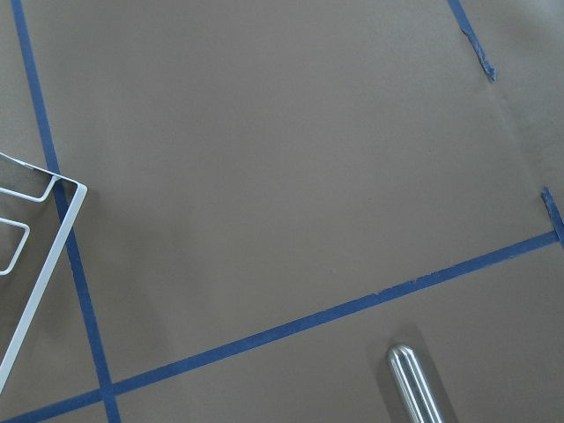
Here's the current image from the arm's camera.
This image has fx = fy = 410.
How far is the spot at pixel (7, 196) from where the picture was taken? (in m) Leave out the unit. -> 0.364
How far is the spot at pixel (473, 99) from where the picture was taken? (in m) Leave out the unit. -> 0.369
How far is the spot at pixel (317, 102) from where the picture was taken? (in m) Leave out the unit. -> 0.373
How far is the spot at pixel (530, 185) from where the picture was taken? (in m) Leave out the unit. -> 0.353
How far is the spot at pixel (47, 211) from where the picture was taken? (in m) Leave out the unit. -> 0.361
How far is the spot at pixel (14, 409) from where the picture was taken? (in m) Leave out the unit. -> 0.332
